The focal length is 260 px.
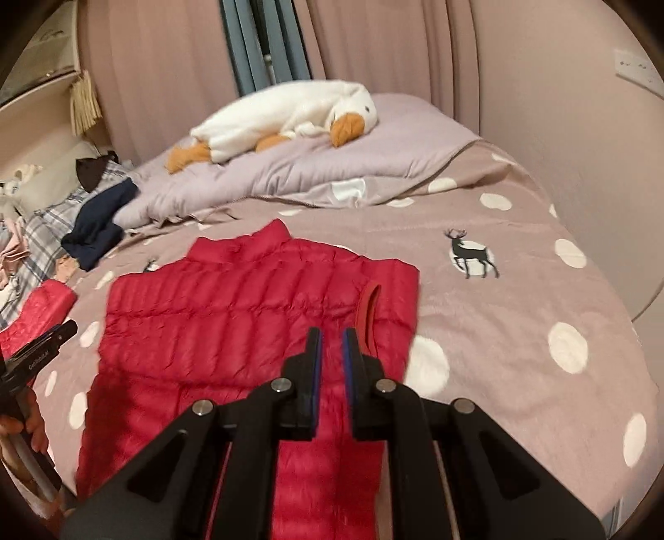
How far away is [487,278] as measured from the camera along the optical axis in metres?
0.290

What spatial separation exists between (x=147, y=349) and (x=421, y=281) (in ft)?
1.171

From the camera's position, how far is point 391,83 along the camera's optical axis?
98.4cm

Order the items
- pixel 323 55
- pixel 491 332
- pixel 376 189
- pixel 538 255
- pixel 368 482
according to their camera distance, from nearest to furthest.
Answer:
pixel 368 482 < pixel 491 332 < pixel 538 255 < pixel 376 189 < pixel 323 55

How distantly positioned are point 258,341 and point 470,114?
1465mm

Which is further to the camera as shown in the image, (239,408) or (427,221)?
(427,221)

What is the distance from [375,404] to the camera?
0.073 metres

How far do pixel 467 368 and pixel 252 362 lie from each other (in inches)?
8.27

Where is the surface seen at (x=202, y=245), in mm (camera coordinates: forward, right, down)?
(395, -221, -44)

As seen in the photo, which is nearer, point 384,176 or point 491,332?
point 491,332

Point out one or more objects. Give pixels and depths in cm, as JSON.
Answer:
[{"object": "bed", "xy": [540, 290], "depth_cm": 25.4}]

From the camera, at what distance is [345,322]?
0.228m

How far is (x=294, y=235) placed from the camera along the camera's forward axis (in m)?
0.426

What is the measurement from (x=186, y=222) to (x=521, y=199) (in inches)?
29.59

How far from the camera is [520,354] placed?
0.687ft

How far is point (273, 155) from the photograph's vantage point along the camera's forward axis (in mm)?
532

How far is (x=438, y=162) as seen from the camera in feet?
1.530

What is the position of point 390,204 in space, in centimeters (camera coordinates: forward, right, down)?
(43.9, 10.5, -12.0)
